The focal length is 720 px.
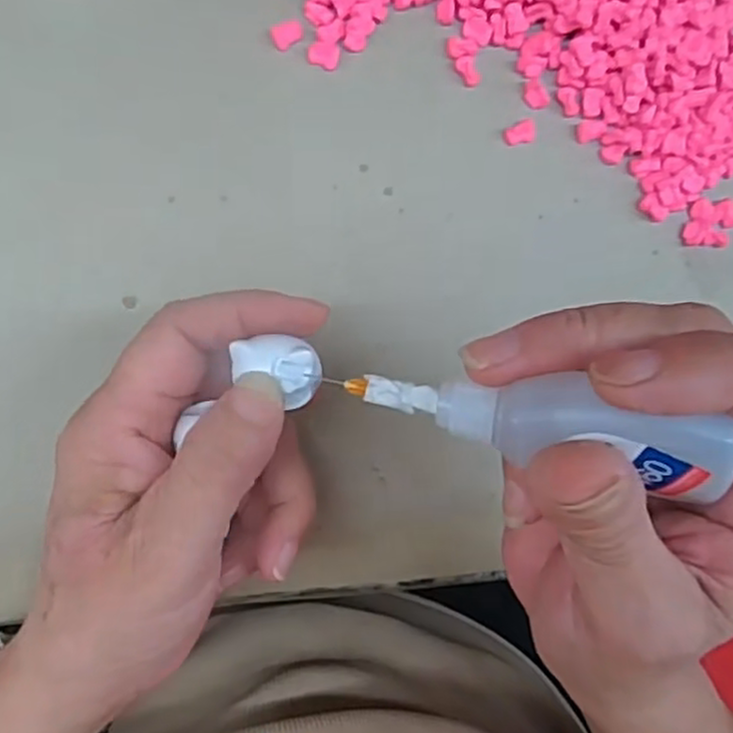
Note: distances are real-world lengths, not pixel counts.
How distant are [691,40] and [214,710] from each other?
32.2cm

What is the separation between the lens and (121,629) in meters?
0.19

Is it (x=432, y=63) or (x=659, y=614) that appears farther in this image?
(x=432, y=63)

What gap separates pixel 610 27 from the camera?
0.926 feet

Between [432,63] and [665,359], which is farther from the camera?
[432,63]

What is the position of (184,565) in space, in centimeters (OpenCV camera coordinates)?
(-4.9, 5.3, 19.2)

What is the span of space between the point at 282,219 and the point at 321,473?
0.10 metres

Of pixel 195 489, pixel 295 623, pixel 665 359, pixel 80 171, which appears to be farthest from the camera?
pixel 295 623

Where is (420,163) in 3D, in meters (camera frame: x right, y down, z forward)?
(0.020, -0.080, 0.280)

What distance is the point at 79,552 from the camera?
0.631 ft

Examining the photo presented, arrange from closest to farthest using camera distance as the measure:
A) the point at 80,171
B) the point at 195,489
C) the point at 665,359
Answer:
the point at 665,359 → the point at 195,489 → the point at 80,171

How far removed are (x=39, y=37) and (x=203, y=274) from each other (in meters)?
0.11

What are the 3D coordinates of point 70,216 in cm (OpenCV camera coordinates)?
(-11.0, -5.5, 25.7)

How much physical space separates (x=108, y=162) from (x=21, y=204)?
3.5cm

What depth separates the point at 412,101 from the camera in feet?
0.92

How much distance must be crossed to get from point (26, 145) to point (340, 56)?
122 millimetres

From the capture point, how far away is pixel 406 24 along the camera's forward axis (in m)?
0.28

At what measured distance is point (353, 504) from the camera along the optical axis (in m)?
0.28

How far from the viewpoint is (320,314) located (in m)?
0.21

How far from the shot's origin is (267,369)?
0.20m

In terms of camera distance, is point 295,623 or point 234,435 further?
point 295,623

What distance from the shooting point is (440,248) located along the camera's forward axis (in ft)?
0.93

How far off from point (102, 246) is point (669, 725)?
9.56 inches
